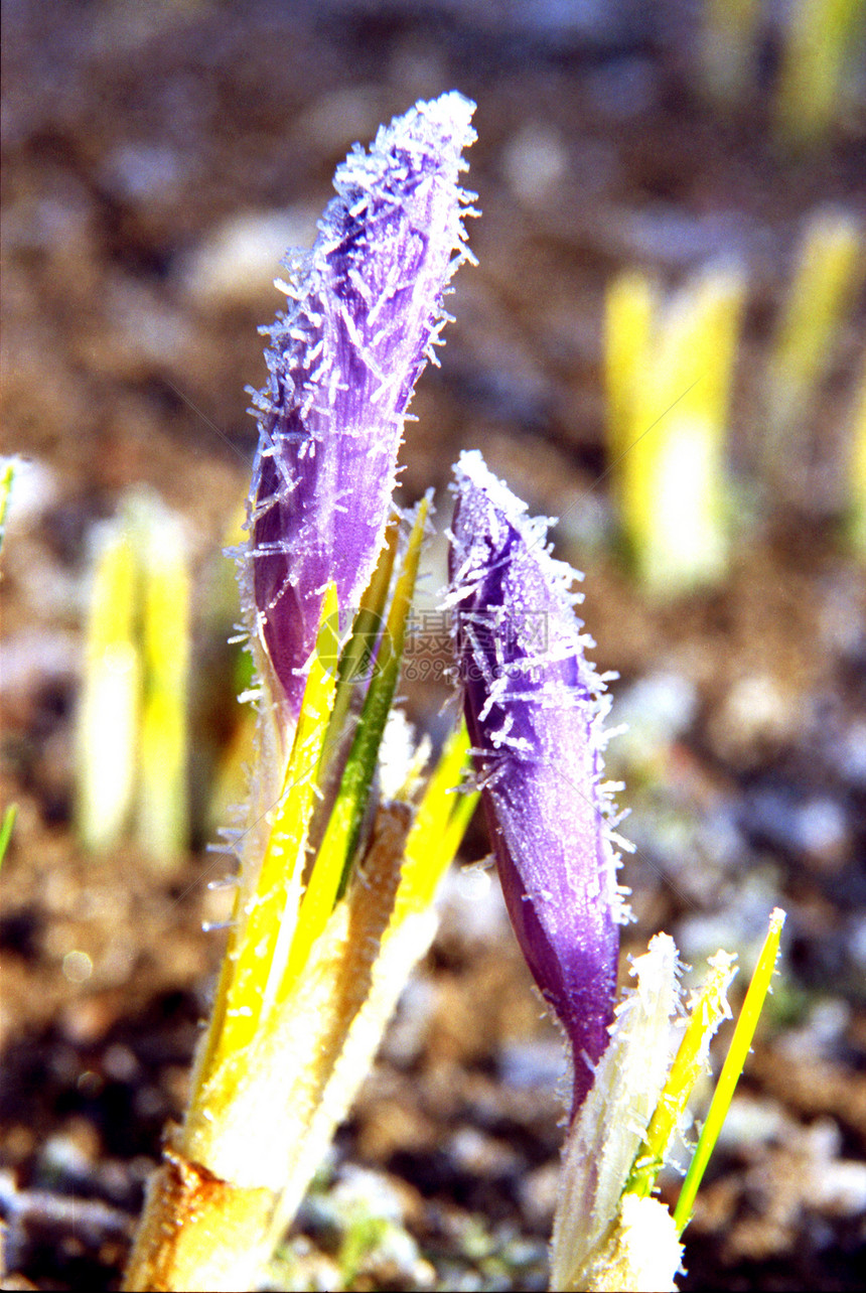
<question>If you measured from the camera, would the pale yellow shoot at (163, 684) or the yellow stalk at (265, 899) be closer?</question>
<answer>the yellow stalk</answer>
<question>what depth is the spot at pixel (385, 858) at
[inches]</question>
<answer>3.8 inches</answer>
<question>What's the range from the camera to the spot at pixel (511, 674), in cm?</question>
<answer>8.7 centimetres</answer>
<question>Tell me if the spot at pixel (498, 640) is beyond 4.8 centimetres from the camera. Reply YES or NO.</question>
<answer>YES</answer>
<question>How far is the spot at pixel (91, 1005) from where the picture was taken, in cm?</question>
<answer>14.0 centimetres</answer>
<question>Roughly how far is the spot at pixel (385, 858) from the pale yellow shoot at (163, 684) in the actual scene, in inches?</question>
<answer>2.0 inches</answer>
